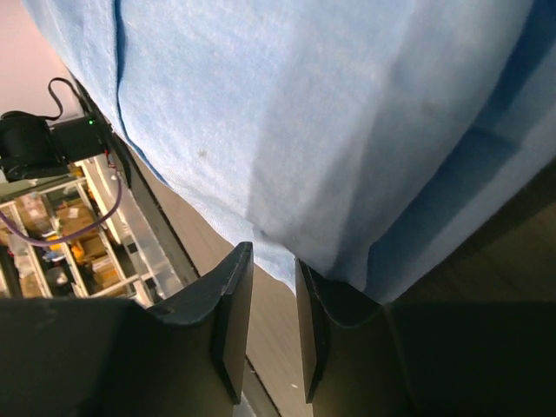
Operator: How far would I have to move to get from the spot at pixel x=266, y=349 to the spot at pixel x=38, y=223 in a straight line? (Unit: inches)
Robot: 168.8
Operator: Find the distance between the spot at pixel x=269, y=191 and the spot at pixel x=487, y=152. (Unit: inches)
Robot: 2.2
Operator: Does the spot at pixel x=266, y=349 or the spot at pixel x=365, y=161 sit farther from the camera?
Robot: spot at pixel x=266, y=349
